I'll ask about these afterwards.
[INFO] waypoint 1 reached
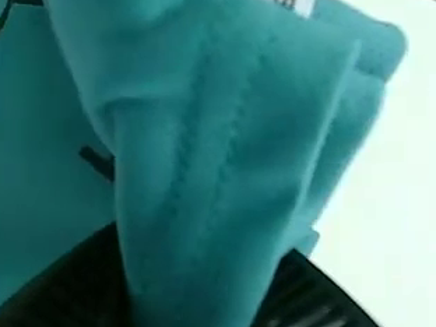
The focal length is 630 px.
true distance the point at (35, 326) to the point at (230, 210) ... 36 mm
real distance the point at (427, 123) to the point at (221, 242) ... 369 mm
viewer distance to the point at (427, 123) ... 443 mm
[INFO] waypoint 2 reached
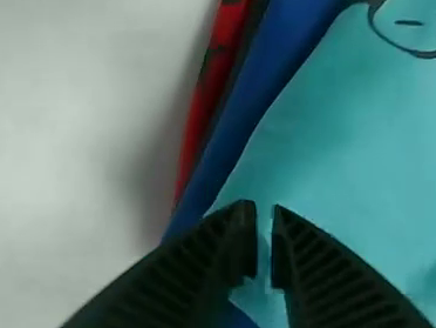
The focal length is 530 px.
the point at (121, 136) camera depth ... 215 mm
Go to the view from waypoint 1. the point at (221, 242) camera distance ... 107 mm
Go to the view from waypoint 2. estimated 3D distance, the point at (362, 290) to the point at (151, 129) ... 135 mm
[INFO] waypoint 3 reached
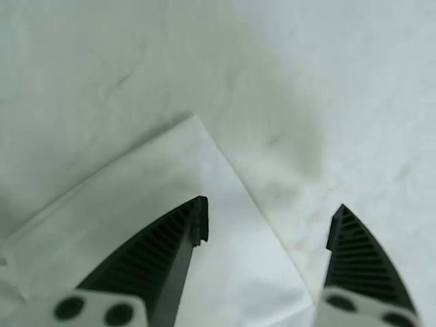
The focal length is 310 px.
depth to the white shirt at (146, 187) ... 142 mm
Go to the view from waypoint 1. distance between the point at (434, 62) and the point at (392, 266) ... 153 mm
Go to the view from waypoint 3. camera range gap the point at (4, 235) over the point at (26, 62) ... 21 mm
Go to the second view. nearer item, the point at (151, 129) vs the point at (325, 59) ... the point at (325, 59)
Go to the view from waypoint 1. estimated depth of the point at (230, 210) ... 106 mm
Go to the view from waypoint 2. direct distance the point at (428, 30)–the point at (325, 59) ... 39 mm
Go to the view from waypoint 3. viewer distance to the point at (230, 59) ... 126 mm
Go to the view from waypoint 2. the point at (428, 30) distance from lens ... 171 mm
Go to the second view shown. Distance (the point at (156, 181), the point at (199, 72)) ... 49 mm
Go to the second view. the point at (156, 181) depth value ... 218 mm
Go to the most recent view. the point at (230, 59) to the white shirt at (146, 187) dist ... 68 mm
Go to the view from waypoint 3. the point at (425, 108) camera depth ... 129 mm
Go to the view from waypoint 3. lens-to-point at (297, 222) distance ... 144 mm
